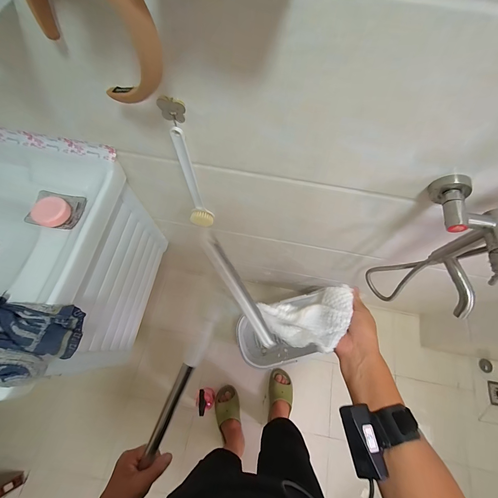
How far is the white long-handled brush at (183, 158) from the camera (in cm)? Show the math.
Opposite edges: (170, 129), (206, 228)
Physical size across the line of sight: about 24.4 cm
Size in the image = sqrt((206 - 170)^2 + (228 - 129)^2) = 105 px
Focal length: about 250 px
Depth = focal length * physical size / size in the image = 250 * 24.4 / 105 = 58.1 cm
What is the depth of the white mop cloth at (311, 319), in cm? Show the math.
Opposite edges: (263, 319), (353, 298)
Physical size across the line of sight: about 14.7 cm
Size in the image = sqrt((353 - 263)^2 + (319 - 298)^2) = 92 px
Depth = focal length * physical size / size in the image = 250 * 14.7 / 92 = 39.9 cm
